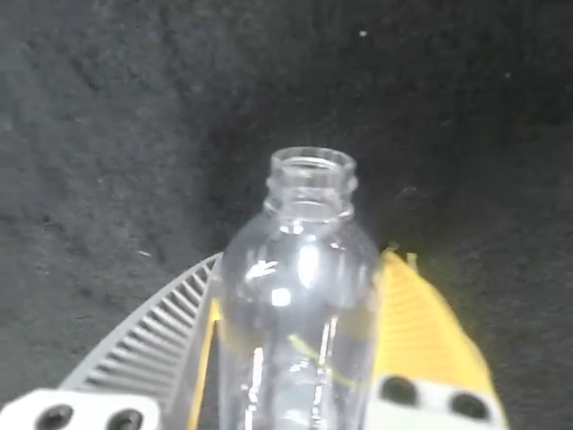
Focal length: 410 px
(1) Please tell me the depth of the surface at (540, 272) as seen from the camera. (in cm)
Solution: 11.8
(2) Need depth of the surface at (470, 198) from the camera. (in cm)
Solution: 11.0
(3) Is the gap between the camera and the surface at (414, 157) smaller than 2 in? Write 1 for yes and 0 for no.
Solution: 0
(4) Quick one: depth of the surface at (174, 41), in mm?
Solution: 99
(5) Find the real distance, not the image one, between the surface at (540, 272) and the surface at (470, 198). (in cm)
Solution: 3.3
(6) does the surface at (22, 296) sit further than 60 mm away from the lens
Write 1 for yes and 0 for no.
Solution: 1
